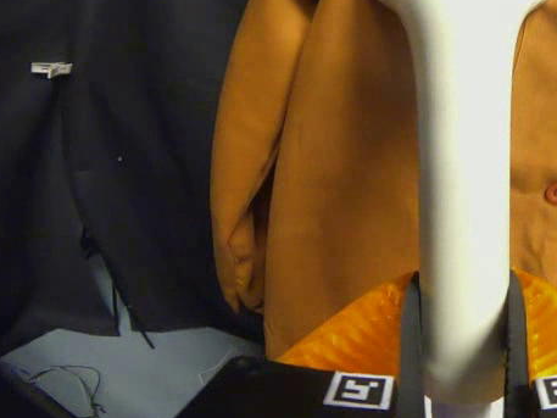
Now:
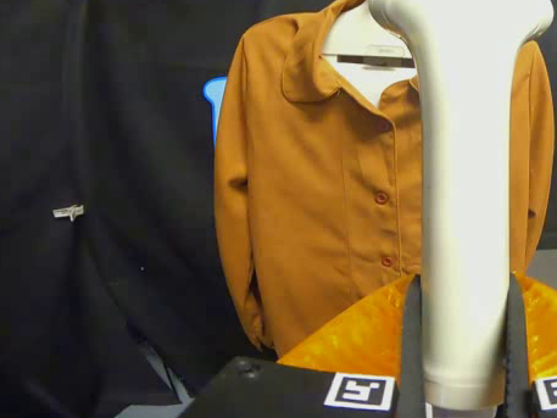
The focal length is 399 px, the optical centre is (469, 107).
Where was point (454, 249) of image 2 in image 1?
moved
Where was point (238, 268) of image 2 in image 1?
[232, 161]
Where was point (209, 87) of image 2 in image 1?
out of view
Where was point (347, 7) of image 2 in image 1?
out of view
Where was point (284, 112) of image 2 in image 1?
out of view
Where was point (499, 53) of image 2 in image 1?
moved
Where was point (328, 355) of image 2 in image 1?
on the gripper
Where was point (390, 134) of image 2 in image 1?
out of view
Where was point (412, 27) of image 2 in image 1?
moved
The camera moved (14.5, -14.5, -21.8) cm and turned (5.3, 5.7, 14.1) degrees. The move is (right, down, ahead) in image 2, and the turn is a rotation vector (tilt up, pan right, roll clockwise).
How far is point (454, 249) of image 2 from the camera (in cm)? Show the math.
Match in image 1: it moved, so can't triangulate
Depth by eye ≈ 11.7 cm
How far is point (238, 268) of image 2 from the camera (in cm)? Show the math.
Match in image 1: (232, 161)
Lens distortion: too large to triangulate
Depth by eye ≈ 42.7 cm
